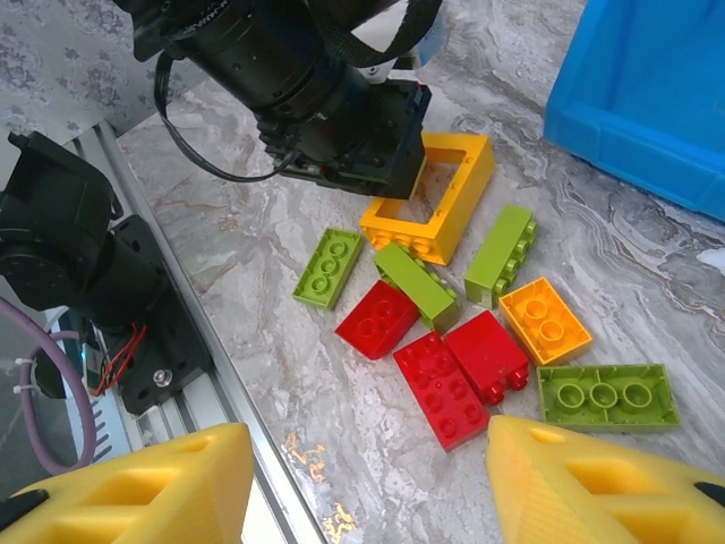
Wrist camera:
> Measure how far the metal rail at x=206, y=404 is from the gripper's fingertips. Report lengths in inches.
about 10.2in
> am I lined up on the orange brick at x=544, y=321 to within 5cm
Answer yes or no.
no
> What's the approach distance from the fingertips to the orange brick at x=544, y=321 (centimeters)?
about 15.6cm
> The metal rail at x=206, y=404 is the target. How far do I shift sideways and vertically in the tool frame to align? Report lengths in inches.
left by 4.5in / down by 5.9in
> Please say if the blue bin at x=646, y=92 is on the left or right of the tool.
right
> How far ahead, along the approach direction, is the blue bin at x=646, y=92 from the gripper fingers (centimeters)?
about 30.6cm
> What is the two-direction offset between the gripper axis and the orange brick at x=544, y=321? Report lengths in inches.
right by 4.2in / down by 2.6in
